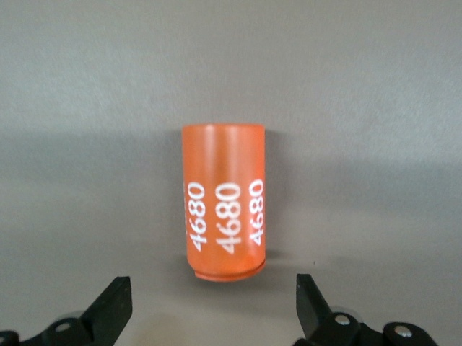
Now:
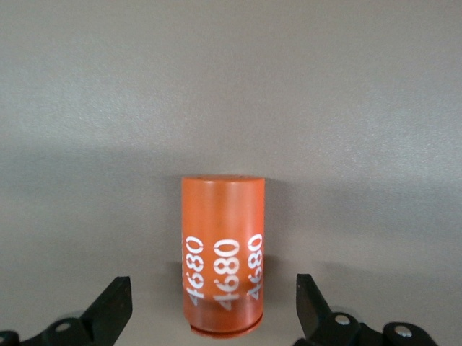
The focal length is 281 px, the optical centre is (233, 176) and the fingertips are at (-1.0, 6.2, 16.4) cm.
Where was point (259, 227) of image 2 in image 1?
[260, 173]
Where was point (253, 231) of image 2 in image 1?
[254, 176]
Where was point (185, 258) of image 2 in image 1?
[187, 206]
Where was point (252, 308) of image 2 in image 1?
[255, 252]
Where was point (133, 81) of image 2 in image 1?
[128, 33]
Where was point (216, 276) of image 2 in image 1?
[218, 220]
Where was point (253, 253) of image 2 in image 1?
[254, 198]
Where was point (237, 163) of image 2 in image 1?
[236, 116]
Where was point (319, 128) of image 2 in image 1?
[319, 77]
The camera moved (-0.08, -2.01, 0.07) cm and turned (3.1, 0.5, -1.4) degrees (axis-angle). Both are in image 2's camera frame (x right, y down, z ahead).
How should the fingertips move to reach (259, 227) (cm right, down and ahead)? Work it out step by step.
Same point in image 1: (260, 173)
Lens distortion: small
With the camera's turn undone = (260, 173) rotated by (-3.1, -0.5, 1.4) degrees = (257, 189)
Disparity in y = 189 - 227 = -38 px
Pixels from centre = 189 - 176 = 13 px
Depth = (focal length × move down - pixels from centre × move ahead) / disparity = (281 × (-2.01) - 13 × 0.07) / (-38) = (-564.81 - 0.91) / (-38) = -565.72 / (-38) = 14.9 cm
Right of the camera = (x - centre x) × depth / focal length = (259 - 233) × 14.9 / 281 = 1.4 cm
Down from the camera = (y - centre y) × depth / focal length = (227 - 176) × 14.9 / 281 = 2.7 cm
Offset = (right, down, depth) - fingertips = (1.4, 2.7, 14.9) - (-1.0, 6.2, 16.4) = (2.4, -3.5, -1.5) cm
Would the fingertips close on that exact spot? no
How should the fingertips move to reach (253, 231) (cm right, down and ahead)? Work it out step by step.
Same point in image 1: (254, 176)
Lens distortion: small
With the camera's turn undone = (254, 176) rotated by (-3.1, -0.5, 1.4) degrees = (251, 192)
Disparity in y = 192 - 231 = -39 px
Pixels from centre = 192 - 176 = 16 px
Depth = (focal length × move down - pixels from centre × move ahead) / disparity = (281 × (-2.01) - 16 × 0.07) / (-39) = (-564.81 - 1.12) / (-39) = -565.93 / (-39) = 14.5 cm
Right of the camera = (x - centre x) × depth / focal length = (253 - 233) × 14.5 / 281 = 1.0 cm
Down from the camera = (y - centre y) × depth / focal length = (231 - 176) × 14.5 / 281 = 2.8 cm
Offset = (right, down, depth) - fingertips = (1.0, 2.8, 14.5) - (-1.0, 6.2, 16.4) = (2.0, -3.4, -1.9) cm
Would the fingertips close on that exact spot? no
